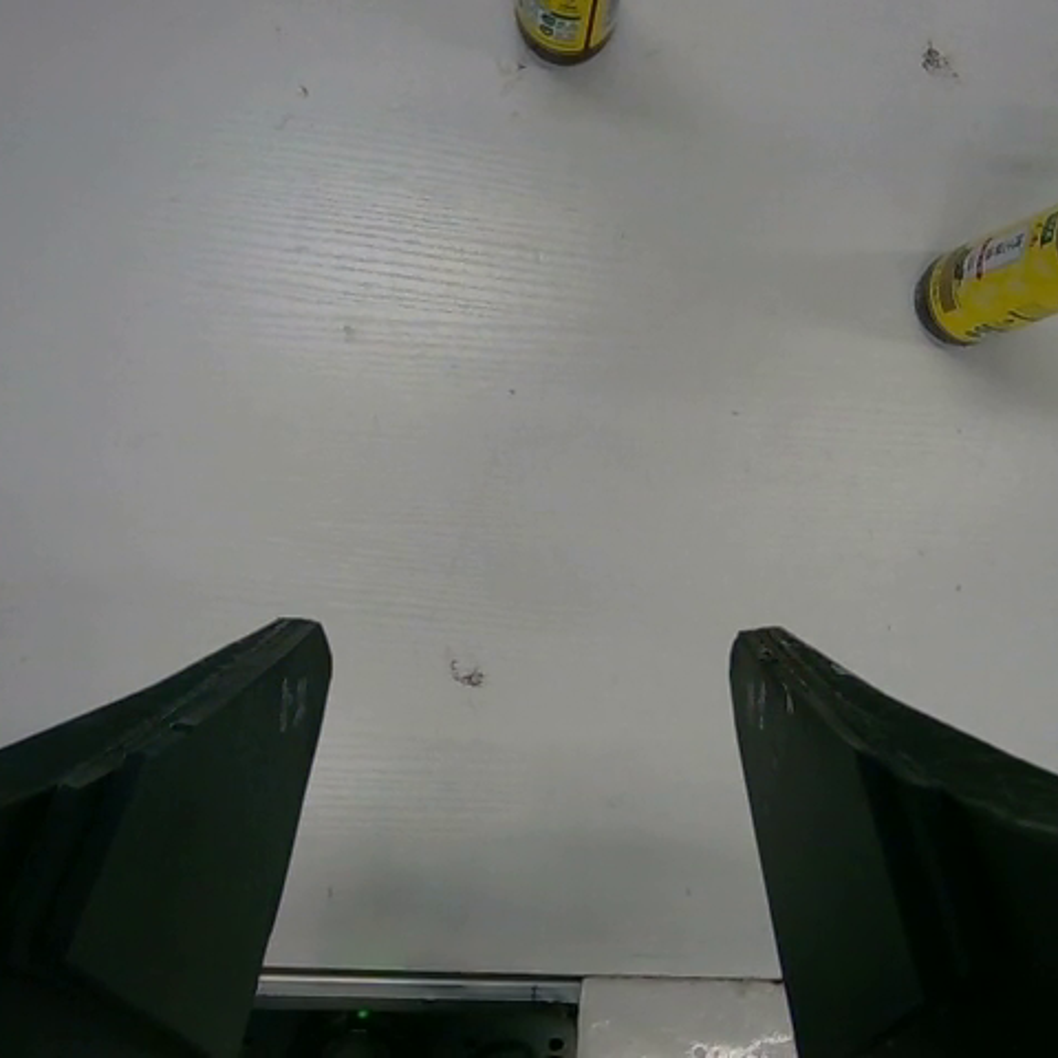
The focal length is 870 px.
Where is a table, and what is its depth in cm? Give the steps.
Pixel: (523, 331)
Edge pixels: (566, 71), (566, 975)
Span in pixels = 975 - 71 = 904 px
Actual span: about 41.1 cm
Distance = focal length * actual span / span in pixels = 870 * 41.1 / 904 = 39.6 cm
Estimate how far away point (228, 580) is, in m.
0.377
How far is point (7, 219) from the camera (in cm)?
36.4
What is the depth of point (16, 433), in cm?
36.7
